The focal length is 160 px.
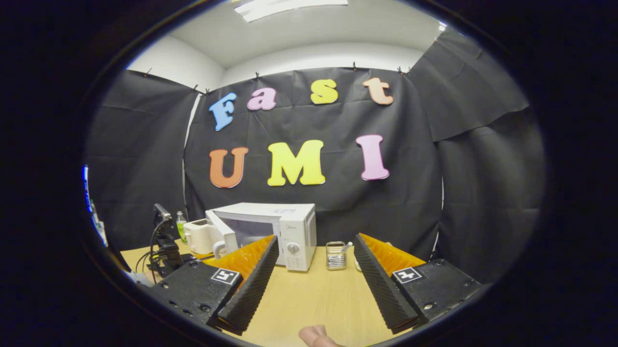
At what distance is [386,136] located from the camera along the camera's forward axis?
0.788 m

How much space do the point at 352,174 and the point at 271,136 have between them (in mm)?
561

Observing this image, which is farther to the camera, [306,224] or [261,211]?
[261,211]

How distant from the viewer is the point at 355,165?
0.817 meters

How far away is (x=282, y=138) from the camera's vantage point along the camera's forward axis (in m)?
0.915

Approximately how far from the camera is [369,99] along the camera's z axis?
83.5cm

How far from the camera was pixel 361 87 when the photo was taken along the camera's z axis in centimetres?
84.7

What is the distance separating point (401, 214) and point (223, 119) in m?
1.405

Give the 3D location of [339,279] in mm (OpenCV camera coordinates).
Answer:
(103, 387, 401)

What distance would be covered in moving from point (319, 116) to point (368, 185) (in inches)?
21.88

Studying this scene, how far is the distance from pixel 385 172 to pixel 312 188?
41.7 centimetres

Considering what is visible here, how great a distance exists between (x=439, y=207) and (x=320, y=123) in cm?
97.6

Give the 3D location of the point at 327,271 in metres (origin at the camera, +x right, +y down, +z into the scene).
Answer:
(0.068, 0.389, 0.459)

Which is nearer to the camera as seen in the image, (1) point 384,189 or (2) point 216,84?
(1) point 384,189

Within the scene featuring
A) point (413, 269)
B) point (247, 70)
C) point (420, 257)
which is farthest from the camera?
point (247, 70)

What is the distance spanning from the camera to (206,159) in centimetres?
92.6

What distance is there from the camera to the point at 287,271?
47.0cm

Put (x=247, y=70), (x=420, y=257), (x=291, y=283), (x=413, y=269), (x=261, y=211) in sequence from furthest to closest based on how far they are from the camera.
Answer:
(x=247, y=70) → (x=420, y=257) → (x=261, y=211) → (x=291, y=283) → (x=413, y=269)

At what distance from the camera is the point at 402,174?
2.537 feet

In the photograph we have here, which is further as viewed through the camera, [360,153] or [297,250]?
[360,153]

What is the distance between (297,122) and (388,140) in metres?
0.568

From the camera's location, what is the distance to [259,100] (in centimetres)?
94.8

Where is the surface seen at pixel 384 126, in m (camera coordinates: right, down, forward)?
(0.449, -0.340, 0.798)
